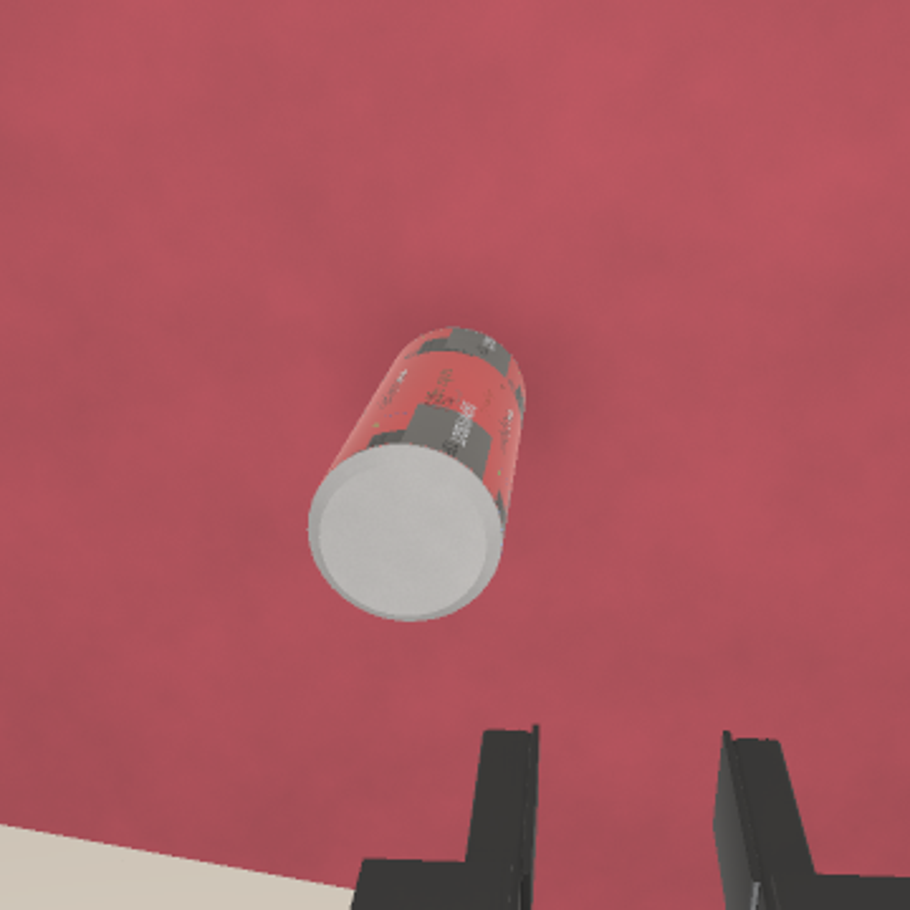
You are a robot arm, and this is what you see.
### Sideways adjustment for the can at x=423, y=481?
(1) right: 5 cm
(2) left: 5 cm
2

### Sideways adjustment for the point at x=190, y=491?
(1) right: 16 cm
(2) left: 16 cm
2

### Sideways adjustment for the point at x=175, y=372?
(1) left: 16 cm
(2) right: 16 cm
1

